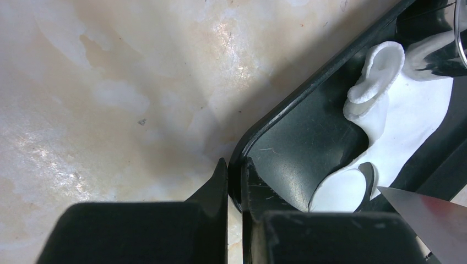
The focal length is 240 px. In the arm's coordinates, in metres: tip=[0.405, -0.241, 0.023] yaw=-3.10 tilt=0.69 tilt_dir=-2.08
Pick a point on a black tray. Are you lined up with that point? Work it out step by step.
Black tray: pixel (298, 149)
Going straight down, the gripper lands at: (233, 158)
Gap right in the image ~ 0.051 m
Gap up in the image ~ -0.001 m
Image right, in the arm's axes = (cos(yaw), sin(yaw)) = (cos(-3.10), sin(-3.10)) = (-0.999, -0.042)
Image up, in the arm's axes = (-sin(yaw), cos(yaw)) = (0.042, -0.999)
Move = gap right * image right + gap up * image up = 0.051 * (-0.999, -0.042) + (-0.001) * (0.042, -0.999) = (-0.051, -0.001) m
Goal = tip + move = (0.405, -0.241) + (-0.051, -0.001) = (0.354, -0.242) m
Distance to move = sqrt((-0.051)**2 + (-0.001)**2) = 0.051 m
Lined up (within 0.02 m)? 0.051 >= 0.02, so no
